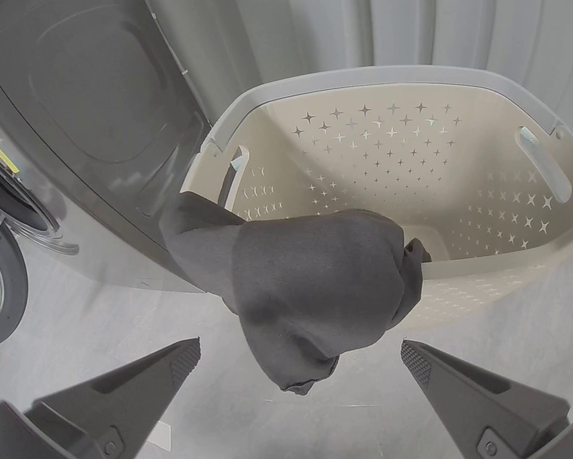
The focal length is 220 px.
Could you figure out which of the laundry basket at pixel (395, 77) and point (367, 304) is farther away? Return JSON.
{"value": "laundry basket at pixel (395, 77)"}

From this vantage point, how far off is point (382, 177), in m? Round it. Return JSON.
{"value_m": 0.36}

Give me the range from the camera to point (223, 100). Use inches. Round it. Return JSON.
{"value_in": 23}

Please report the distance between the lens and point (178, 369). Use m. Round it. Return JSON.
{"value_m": 0.08}

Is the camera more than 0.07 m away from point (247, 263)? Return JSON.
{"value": true}

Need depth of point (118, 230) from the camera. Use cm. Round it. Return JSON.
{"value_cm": 28}

